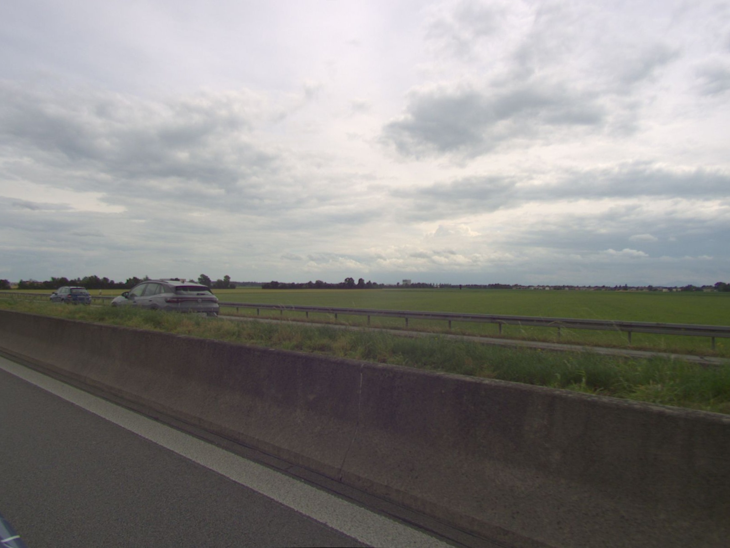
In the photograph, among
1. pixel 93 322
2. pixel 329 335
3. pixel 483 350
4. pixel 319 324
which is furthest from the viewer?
pixel 329 335

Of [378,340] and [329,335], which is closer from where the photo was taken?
[378,340]

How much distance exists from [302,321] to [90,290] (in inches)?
1096

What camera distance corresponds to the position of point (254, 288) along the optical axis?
35.8ft

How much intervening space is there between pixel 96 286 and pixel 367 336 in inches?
826

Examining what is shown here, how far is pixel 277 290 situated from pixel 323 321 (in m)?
6.29

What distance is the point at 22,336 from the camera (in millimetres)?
8861

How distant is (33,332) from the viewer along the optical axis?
846 centimetres

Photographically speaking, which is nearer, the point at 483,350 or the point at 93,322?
the point at 93,322

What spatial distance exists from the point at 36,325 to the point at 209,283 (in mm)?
4092

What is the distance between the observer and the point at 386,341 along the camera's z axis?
1361cm

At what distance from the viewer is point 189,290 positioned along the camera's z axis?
39.7 ft

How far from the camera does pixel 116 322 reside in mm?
7275

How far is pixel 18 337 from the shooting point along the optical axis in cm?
899

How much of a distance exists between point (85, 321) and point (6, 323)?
12.9ft

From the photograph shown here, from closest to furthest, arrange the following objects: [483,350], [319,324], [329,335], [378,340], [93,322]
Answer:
1. [319,324]
2. [93,322]
3. [483,350]
4. [378,340]
5. [329,335]

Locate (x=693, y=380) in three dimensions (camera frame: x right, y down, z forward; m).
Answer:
(2.01, 0.63, 2.94)

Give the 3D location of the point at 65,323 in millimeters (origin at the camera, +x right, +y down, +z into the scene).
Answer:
(-5148, 825, 7499)

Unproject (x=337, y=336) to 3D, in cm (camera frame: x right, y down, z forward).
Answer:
(-92, 203, 1529)

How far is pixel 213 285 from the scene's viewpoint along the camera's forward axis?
11347 millimetres

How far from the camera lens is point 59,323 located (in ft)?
25.1

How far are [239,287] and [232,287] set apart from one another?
0.87 ft

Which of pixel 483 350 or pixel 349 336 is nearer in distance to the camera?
pixel 483 350
